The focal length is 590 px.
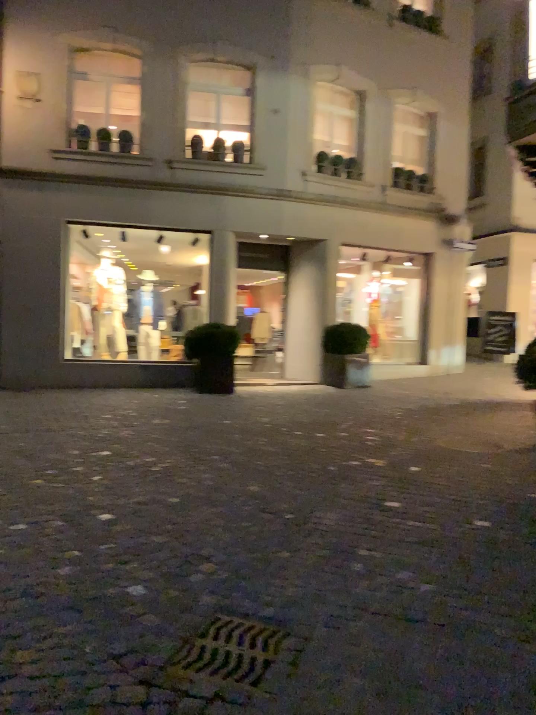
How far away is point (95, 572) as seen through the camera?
9.91ft

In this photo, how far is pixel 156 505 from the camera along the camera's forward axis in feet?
13.3

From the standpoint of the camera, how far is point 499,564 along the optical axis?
3.23 meters

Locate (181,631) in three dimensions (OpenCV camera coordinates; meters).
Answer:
(-0.37, 1.21, 2.54)

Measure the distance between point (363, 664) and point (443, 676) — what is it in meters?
0.30

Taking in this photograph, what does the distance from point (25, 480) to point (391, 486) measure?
2.75 metres

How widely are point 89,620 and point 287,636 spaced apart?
863mm

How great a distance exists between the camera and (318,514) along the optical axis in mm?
4004

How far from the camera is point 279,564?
3.23 m

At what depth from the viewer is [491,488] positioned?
455cm

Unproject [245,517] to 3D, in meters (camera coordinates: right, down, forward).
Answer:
(-0.14, 1.11, 3.92)

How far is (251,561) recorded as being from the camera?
3.26m

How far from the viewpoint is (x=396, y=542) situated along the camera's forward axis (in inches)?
140

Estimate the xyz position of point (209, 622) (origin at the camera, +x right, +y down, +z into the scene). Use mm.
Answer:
(-255, 1209, 2621)

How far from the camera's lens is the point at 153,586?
2.92 metres
